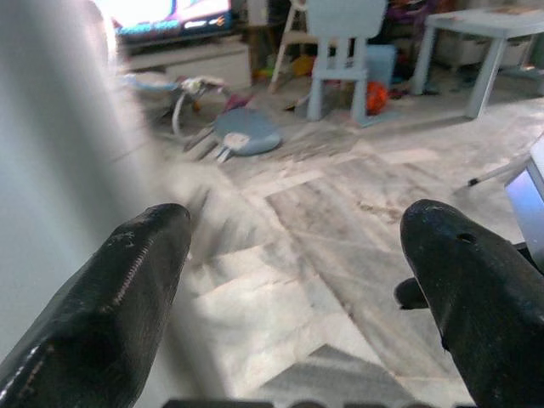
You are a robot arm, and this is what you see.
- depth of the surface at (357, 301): 97.9 centimetres
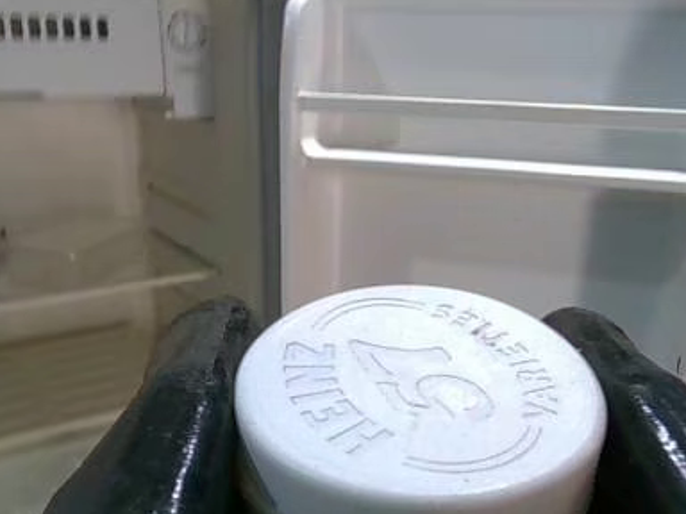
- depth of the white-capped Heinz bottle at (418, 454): 6.2 centimetres
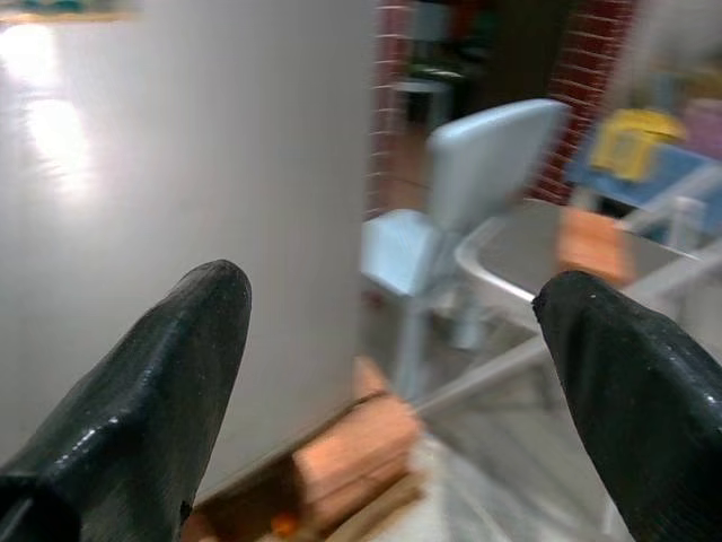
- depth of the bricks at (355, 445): 74.3 centimetres
